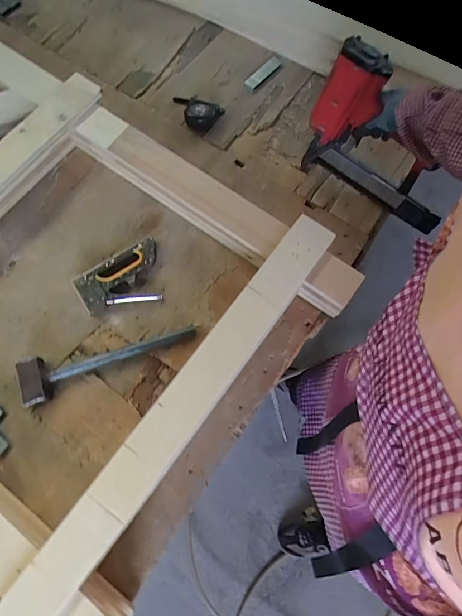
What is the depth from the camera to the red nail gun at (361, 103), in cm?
73.4
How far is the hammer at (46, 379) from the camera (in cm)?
70.0
